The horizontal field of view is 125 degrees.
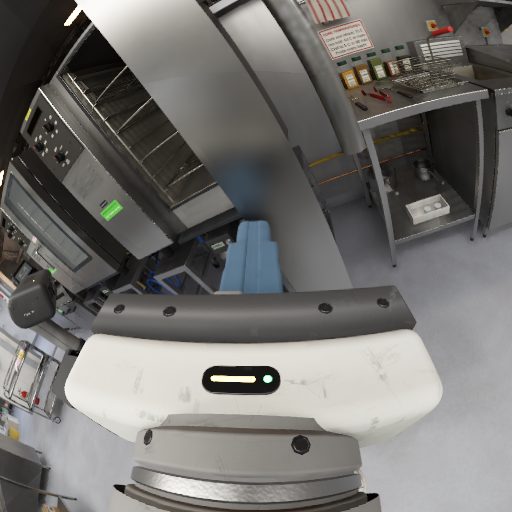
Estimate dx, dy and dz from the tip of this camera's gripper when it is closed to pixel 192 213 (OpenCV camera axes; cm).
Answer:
(-26.4, -16.2, 78.2)

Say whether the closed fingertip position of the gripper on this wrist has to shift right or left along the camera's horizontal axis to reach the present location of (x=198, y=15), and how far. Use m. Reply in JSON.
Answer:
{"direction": "left", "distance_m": 0.031}

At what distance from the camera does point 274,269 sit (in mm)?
110

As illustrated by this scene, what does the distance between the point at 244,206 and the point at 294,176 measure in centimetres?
4.1

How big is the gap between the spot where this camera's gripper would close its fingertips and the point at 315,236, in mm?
56

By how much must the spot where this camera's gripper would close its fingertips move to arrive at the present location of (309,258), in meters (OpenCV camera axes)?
(0.048, 0.018, 0.040)

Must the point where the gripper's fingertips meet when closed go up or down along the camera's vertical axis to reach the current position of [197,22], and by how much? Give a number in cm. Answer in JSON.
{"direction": "up", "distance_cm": 11.4}

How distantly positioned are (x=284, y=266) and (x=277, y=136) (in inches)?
4.38

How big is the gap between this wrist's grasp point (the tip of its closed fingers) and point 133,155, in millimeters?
881

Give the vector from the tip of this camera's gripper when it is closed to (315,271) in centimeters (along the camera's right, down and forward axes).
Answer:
(5.6, 3.0, 5.2)

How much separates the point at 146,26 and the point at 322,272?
0.24 m

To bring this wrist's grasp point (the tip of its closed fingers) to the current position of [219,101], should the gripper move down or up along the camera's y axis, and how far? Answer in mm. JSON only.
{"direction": "up", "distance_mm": 75}

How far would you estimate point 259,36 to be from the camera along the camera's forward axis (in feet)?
3.22

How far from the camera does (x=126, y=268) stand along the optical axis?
4.430ft

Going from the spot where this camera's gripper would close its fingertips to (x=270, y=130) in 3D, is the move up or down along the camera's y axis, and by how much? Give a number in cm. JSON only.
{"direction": "up", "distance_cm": 6.2}

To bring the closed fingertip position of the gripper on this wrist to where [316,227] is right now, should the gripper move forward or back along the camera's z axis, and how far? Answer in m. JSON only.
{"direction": "forward", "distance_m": 0.019}

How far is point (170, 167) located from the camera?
39.25 inches

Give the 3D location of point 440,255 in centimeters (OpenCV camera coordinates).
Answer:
(108.1, -0.3, 108.3)

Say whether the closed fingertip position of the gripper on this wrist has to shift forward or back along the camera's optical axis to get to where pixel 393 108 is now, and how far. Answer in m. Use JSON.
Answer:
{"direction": "forward", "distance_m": 0.454}

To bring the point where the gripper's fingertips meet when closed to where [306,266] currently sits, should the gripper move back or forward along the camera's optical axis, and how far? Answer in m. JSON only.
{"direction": "forward", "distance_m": 0.046}
